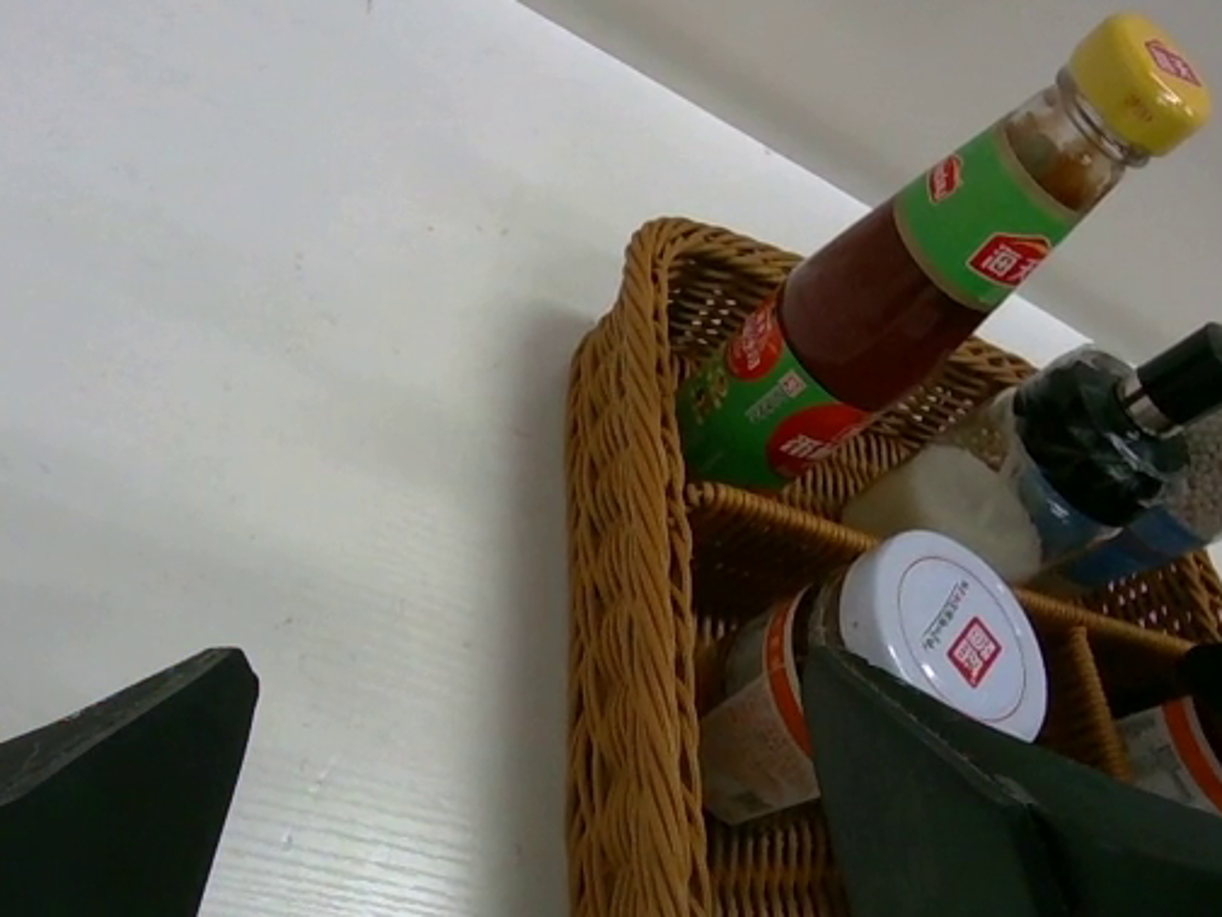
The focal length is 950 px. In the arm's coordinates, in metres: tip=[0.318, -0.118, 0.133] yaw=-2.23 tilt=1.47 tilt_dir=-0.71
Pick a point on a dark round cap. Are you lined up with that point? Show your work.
Dark round cap: at (1203, 371)
Where the gripper would land, going straight down: (307, 859)
Error right in the image ≈ 0.209 m
Error up in the image ≈ 0.134 m
Image right, in the arm's axes = (cos(yaw), sin(yaw)) = (cos(-2.23), sin(-2.23)) = (-0.612, -0.790)
Image up, in the arm's axes = (-sin(yaw), cos(yaw)) = (0.790, -0.612)
Move = error right × image right + error up × image up = 0.209 × (-0.612, -0.790) + 0.134 × (0.790, -0.612) = (-0.022, -0.247) m
New position = tip + move = (0.318, -0.118) + (-0.022, -0.247) = (0.296, -0.365) m
Distance to move = √((-0.022)² + (-0.247)²) = 0.248 m
Lined up (within 0.02 m)? 0.248 ≥ 0.02, so no
